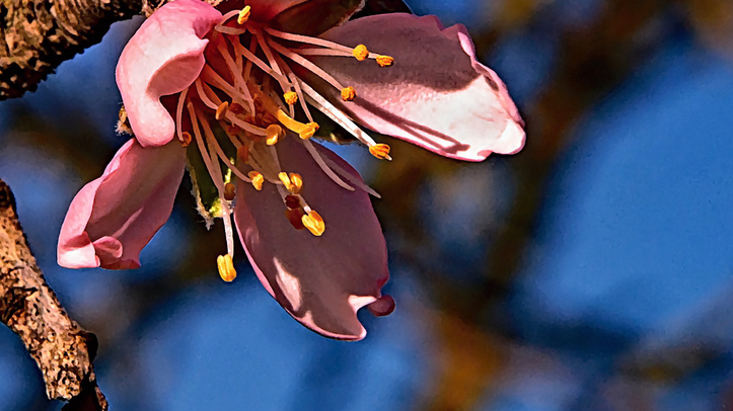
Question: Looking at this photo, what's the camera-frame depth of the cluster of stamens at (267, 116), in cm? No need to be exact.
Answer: about 11 cm

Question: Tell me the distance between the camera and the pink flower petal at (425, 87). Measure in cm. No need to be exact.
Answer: about 11 cm

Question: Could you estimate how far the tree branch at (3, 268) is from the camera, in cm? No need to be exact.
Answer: about 10 cm

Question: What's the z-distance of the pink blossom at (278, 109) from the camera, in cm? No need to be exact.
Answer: about 11 cm

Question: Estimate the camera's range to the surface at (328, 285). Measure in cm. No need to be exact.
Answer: about 11 cm

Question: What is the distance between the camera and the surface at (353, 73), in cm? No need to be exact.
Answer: about 11 cm

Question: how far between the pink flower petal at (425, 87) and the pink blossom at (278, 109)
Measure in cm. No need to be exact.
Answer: about 1 cm

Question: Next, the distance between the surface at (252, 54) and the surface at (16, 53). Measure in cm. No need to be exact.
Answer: about 2 cm

